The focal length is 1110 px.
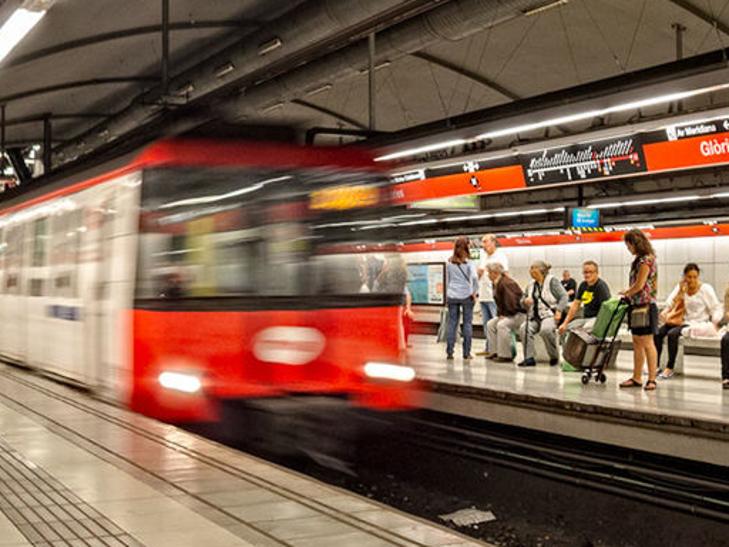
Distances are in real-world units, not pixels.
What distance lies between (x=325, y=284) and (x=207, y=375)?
4.09 feet

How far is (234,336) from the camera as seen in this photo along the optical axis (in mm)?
9187

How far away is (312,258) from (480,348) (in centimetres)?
1160

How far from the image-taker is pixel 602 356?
41.8 ft

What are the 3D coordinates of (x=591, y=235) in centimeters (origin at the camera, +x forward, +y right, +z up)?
(2950, 609, 101)

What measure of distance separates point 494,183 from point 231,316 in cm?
1102

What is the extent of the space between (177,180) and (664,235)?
70.3 feet

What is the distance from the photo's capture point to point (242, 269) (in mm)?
9277

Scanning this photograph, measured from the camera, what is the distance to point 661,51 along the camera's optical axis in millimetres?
19162

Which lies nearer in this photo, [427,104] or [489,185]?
[489,185]

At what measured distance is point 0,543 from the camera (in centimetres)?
583

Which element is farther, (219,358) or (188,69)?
(188,69)

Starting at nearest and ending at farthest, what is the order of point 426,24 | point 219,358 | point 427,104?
point 219,358, point 426,24, point 427,104

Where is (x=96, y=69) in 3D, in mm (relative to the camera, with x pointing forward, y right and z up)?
(21523, -5074, 3879)

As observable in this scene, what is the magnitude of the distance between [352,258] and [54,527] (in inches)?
161

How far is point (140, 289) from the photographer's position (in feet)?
30.5

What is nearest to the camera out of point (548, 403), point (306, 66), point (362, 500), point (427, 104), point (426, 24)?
point (362, 500)

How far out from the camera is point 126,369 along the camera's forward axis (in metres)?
9.47

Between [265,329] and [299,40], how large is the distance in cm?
697

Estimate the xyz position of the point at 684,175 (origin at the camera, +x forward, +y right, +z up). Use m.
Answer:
(26.46, 7.73, 2.36)

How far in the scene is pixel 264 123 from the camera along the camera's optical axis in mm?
9644

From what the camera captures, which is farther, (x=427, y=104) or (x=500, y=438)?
(x=427, y=104)

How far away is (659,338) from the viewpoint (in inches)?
529
